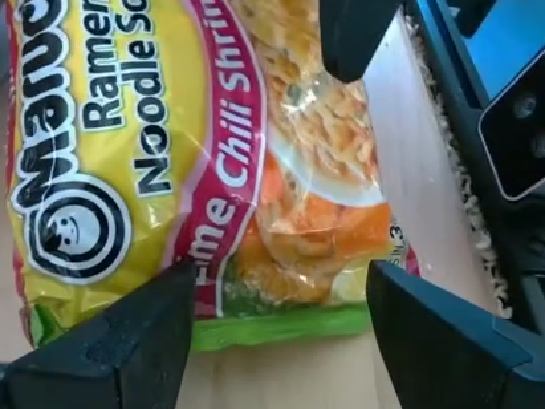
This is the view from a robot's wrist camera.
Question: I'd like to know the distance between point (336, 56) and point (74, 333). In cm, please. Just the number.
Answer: 8.3

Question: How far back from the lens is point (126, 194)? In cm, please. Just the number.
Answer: 9.7

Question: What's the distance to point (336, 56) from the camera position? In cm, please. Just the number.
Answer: 10.4

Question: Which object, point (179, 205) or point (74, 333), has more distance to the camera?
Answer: point (179, 205)

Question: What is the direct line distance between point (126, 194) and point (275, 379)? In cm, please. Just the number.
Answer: 6.6

